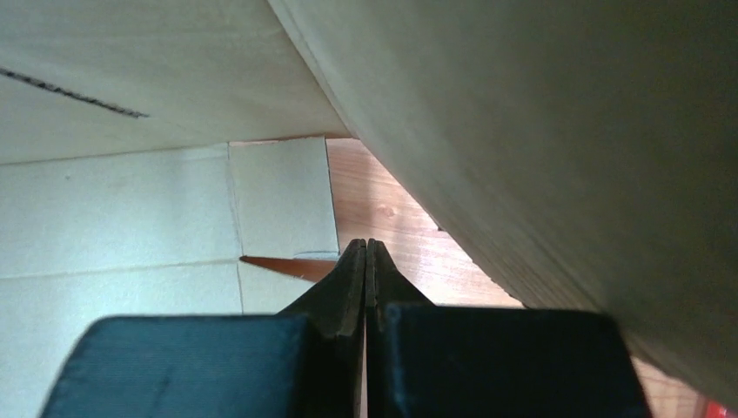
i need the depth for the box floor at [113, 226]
Around 0.211 metres.

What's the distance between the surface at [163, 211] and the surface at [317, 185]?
Just about 0.089 metres.

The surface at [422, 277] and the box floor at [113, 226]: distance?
approx 0.177 metres

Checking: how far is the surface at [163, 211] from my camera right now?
Approximately 0.210 metres.

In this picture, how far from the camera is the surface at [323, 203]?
Depth: 0.208 metres.

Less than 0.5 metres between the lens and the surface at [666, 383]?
yep

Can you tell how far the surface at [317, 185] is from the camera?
It's roughly 0.208 metres from the lens.

